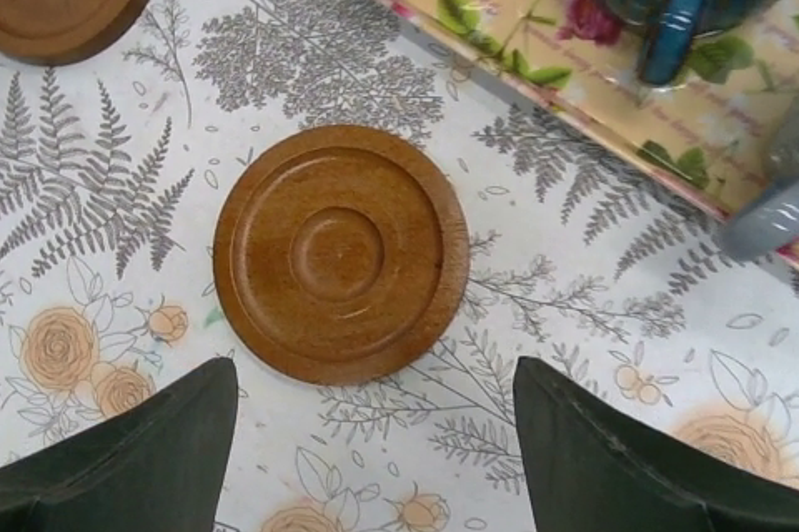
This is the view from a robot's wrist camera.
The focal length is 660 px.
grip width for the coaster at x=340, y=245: 107 mm
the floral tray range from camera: 275 mm
